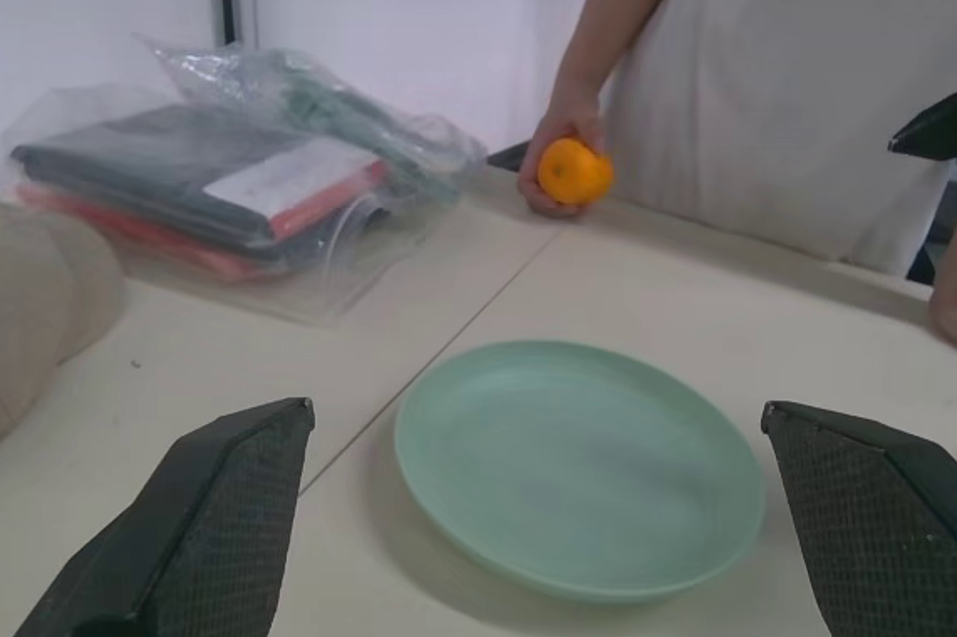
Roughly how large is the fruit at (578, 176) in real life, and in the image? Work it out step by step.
Actual size ≈ 7.0 cm
Edges: (543, 156), (604, 192)
Apparent size = √((604 - 543)² + (192 - 156)²) = 71 px
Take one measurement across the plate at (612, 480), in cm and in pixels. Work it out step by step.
Actual size ≈ 18.8 cm
Edges: (396, 426), (760, 518)
Apparent size = √((760 - 396)² + (518 - 426)²) = 375 px
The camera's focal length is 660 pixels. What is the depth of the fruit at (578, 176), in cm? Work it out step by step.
Distance = focal length · actual size / apparent size = 660 · 7.0 / 71 = 65.1 cm
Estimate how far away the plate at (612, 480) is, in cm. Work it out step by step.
Distance = focal length · actual size / apparent size = 660 · 18.8 / 375 = 33.1 cm
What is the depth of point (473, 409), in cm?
39.5
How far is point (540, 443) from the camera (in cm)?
37.7
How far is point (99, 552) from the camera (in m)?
0.062
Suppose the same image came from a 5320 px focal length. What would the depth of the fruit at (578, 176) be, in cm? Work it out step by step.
Distance = focal length · actual size / apparent size = 5320 · 7.0 / 71 = 524.5 cm
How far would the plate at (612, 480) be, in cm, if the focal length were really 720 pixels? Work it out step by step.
Distance = focal length · actual size / apparent size = 720 · 18.8 / 375 = 36.1 cm
